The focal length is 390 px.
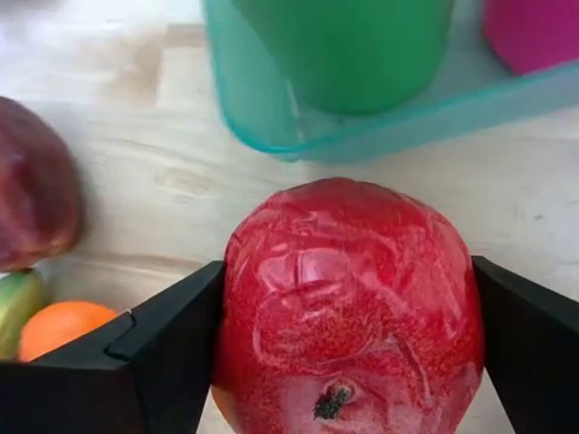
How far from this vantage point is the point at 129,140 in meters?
0.201

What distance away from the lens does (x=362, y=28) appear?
9.8 centimetres

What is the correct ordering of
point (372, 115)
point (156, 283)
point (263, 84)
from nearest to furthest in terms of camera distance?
point (263, 84), point (372, 115), point (156, 283)

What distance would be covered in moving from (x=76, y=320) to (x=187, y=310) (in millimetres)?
116

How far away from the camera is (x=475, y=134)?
15.5 cm

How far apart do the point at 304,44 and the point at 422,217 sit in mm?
58

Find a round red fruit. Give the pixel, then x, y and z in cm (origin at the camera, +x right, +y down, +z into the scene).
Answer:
[349,300], at (1.2, 1.7, 7.8)

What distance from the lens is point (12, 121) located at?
177 mm

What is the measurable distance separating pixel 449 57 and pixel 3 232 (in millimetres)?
196

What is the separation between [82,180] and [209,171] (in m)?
0.071

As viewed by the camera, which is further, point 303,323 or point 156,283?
point 156,283

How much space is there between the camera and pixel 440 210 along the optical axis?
15.8 cm

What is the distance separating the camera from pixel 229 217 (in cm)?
18.4

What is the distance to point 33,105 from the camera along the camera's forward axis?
0.220 meters

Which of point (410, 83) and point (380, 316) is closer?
point (380, 316)

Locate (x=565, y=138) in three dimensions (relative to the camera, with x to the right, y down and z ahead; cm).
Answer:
(10.8, -3.1, 14.5)

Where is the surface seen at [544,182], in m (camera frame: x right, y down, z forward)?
(0.101, -0.014, 0.147)

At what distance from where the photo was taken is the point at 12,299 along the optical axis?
0.610 feet
